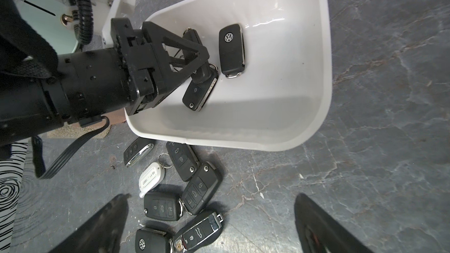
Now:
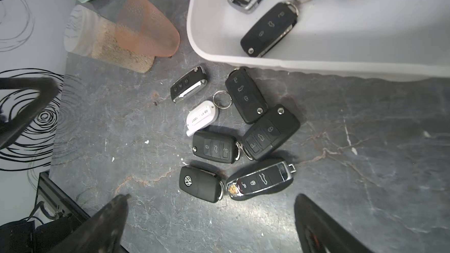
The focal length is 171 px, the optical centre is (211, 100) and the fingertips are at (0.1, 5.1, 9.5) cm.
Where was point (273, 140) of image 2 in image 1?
[203, 195]
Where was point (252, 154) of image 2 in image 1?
[190, 210]
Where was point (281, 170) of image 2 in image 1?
[211, 221]
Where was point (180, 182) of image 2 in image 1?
[136, 247]
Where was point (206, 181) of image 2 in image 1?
[157, 242]
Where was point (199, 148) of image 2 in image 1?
[149, 210]
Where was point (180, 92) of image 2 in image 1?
[130, 157]
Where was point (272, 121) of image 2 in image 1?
[201, 178]
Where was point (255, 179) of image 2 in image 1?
[192, 234]
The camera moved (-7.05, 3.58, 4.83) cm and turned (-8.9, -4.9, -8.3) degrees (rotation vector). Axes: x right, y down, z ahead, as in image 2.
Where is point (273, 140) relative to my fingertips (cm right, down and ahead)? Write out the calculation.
Match in image 1: (203, 195)
Lens distortion: small
Without the rotation = (203, 195) rotated by (8.9, 4.9, 8.3) degrees = (207, 162)
Disparity in x = 207 − 273 = -66 px
Pixels from centre = 207 − 211 = -4 px
Depth = (focal length × move right − pixels from centre × move ahead) / disparity = (171 × (-7.05) − (-4) × 4.83) / (-66) = (-1205.55 − (-19.32)) / (-66) = -1186.23 / (-66) = 18.0 cm
Right of the camera ≈ 6.5 cm
Down from the camera ≈ 4.0 cm
From the fingertips = (right, down, depth) − fingertips = (6.5, 4.0, 18.0) − (0.1, 5.1, 9.5) = (6.4, -1.1, 8.5) cm
Would the fingertips close on that exact spot? no
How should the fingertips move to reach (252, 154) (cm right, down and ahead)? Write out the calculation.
Match in image 1: (190, 210)
Lens distortion: small
Without the rotation = (190, 210) rotated by (8.9, 4.9, 8.3) degrees = (193, 172)
Disparity in x = 193 − 252 = -59 px
Pixels from centre = 193 − 211 = -18 px
Depth = (focal length × move right − pixels from centre × move ahead) / disparity = (171 × (-7.05) − (-18) × 4.83) / (-59) = (-1205.55 − (-86.94)) / (-59) = -1118.61 / (-59) = 19.0 cm
Right of the camera ≈ 4.5 cm
Down from the camera ≈ 5.6 cm
From the fingertips = (right, down, depth) − fingertips = (4.5, 5.6, 19.0) − (0.1, 5.1, 9.5) = (4.4, 0.5, 9.5) cm
Would the fingertips close on that exact spot? no
